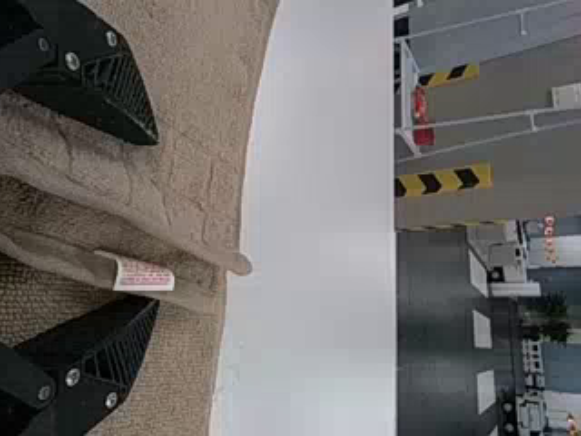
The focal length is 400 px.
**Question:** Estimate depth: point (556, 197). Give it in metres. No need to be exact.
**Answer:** 2.08 m.

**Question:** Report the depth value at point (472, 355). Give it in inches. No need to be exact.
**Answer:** 219 in.

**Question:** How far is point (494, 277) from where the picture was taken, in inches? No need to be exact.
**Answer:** 318 in.

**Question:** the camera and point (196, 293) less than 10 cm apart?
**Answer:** No.

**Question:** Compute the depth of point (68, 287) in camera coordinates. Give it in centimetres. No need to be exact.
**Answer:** 17 cm.

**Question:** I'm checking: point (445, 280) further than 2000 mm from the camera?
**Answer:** Yes.

